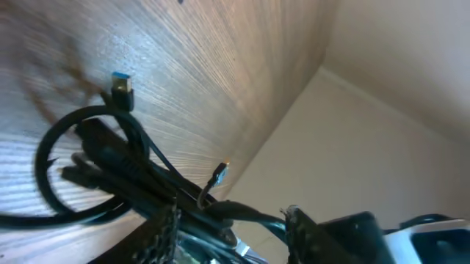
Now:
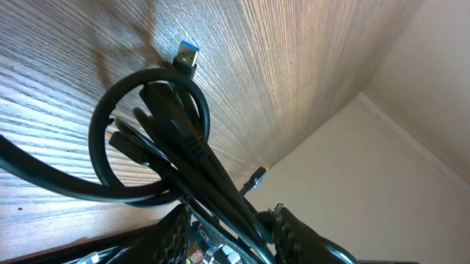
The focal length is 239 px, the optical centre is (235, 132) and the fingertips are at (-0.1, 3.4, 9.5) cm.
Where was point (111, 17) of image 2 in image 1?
[37, 66]
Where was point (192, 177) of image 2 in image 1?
[133, 190]
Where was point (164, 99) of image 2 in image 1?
[98, 132]
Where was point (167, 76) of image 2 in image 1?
[99, 112]
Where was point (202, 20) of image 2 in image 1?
[128, 46]
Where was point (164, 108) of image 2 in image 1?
[99, 139]
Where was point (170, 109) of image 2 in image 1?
[103, 139]
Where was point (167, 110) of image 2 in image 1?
[101, 140]
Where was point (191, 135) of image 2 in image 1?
[125, 156]
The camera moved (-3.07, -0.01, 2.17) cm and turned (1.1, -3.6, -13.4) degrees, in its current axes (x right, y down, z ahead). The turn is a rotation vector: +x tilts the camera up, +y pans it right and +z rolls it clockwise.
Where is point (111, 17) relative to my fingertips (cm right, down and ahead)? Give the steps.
In image 1: (37, 66)
Lens distortion: small
With the camera's turn undone = (37, 66) rotated by (-1.1, 3.6, 13.4) degrees = (81, 34)
Shift in x = 81 - 111 = -30 px
Pixels from centre = 81 - 235 = -154 px
Depth = (focal length × move right - pixels from centre × move ahead) / shift = (239 × (-3.07) - (-154) × 2.17) / (-30) = (-733.73 - (-334.18)) / (-30) = -399.55 / (-30) = 13.3 cm
Right of the camera = (x - centre x) × depth / focal length = (111 - 235) × 13.3 / 239 = -6.9 cm
Down from the camera = (y - centre y) × depth / focal length = (17 - 132) × 13.3 / 239 = -6.4 cm
From the fingertips = (right, down, depth) - fingertips = (-6.9, -6.4, 13.3) - (-0.1, 3.4, 9.5) = (-6.8, -9.8, 3.8) cm
Between the fingers? no
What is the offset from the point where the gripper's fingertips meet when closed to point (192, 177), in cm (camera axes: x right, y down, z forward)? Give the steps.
In image 1: (133, 190)
Lens distortion: small
With the camera's turn undone = (133, 190) rotated by (-1.1, 3.6, 13.4) degrees = (139, 170)
Shift in x = 139 - 192 = -53 px
Pixels from centre = 139 - 235 = -96 px
Depth = (focal length × move right - pixels from centre × move ahead) / shift = (239 × (-3.07) - (-96) × 2.17) / (-53) = (-733.73 - (-208.32)) / (-53) = -525.41 / (-53) = 9.9 cm
Right of the camera = (x - centre x) × depth / focal length = (192 - 235) × 9.9 / 239 = -1.8 cm
Down from the camera = (y - centre y) × depth / focal length = (177 - 132) × 9.9 / 239 = 1.9 cm
From the fingertips = (right, down, depth) - fingertips = (-1.8, 1.9, 9.9) - (-0.1, 3.4, 9.5) = (-1.7, -1.5, 0.4) cm
Between the fingers? maybe
